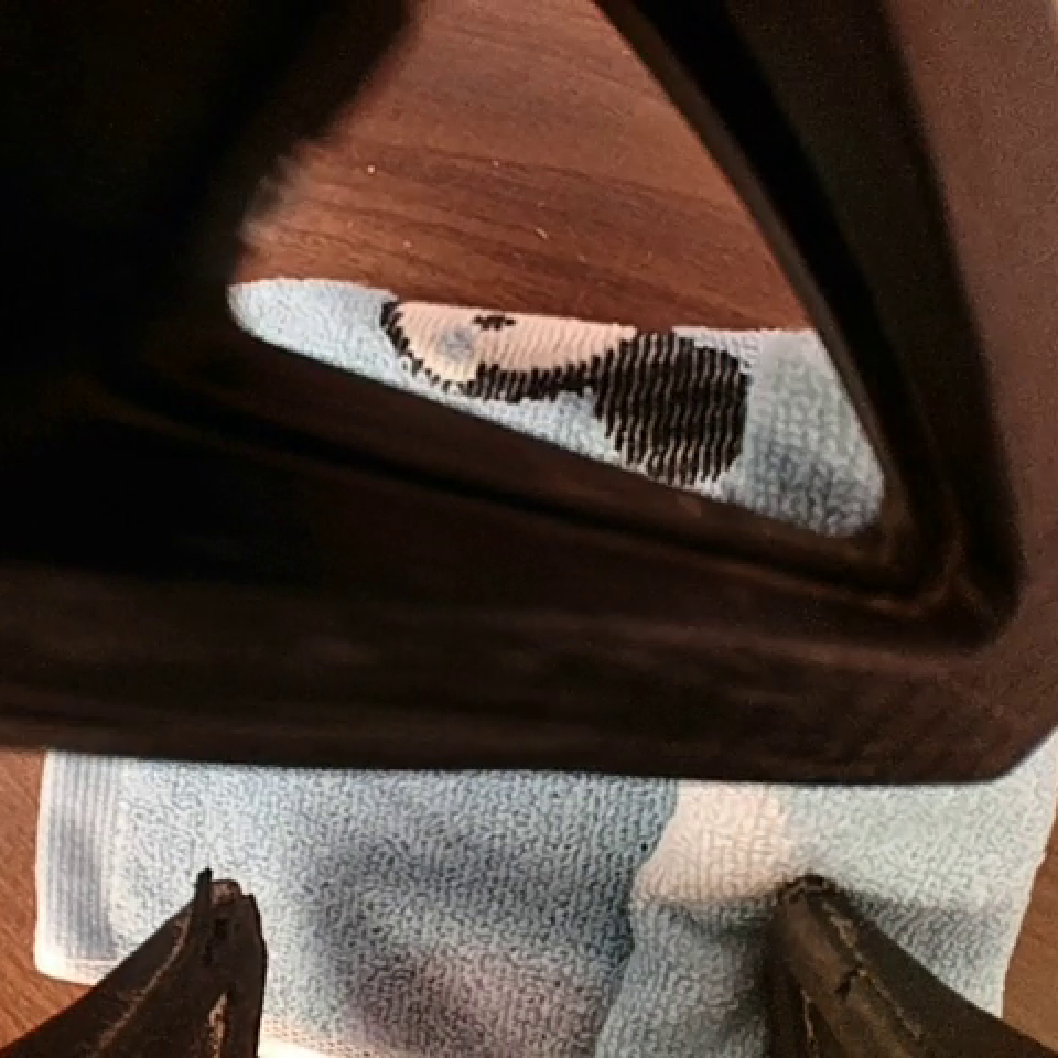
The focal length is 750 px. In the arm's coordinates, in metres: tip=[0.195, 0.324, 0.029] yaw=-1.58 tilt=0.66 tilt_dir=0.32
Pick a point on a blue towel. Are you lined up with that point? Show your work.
Blue towel: at (468, 915)
Spot straight below the gripper: (528, 904)
Gap right in the image ≈ -0.010 m
Gap up in the image ≈ -0.002 m
Image right, in the arm's axes = (cos(yaw), sin(yaw)) = (cos(-1.58), sin(-1.58)) = (-0.009, -1.000)
Image up, in the arm's axes = (-sin(yaw), cos(yaw)) = (1.000, -0.009)
Move = gap right × image right + gap up × image up = -0.010 × (-0.009, -1.000) + (-0.002) × (1.000, -0.009) = (-0.002, 0.010) m
Goal = tip + move = (0.195, 0.324) + (-0.002, 0.010) = (0.193, 0.334) m
Distance to move = √((-0.002)² + 0.010²) = 0.010 m
Lined up (within 0.02 m)? 0.010 < 0.02, so yes
